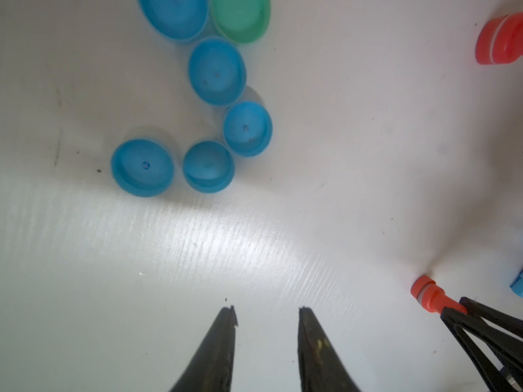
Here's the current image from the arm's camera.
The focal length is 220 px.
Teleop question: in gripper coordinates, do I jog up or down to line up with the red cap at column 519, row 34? Move up.
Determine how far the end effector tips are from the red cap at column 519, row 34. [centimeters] I'd put it at 21.1 cm.
